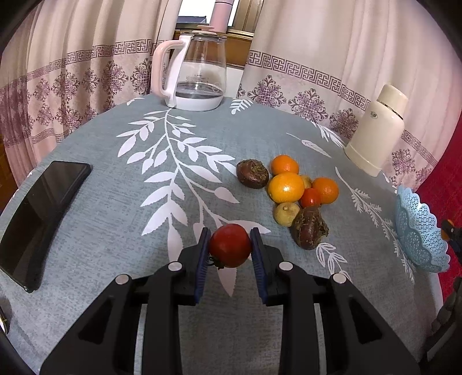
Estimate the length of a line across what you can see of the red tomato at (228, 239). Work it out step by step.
True size ≈ 2.9 cm
Opposite edges: (227, 223), (231, 268)
Apparent size = √((231 - 227)² + (268 - 223)²) = 45 px
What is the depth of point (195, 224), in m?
0.158
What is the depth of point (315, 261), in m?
0.153
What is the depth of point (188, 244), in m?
0.142
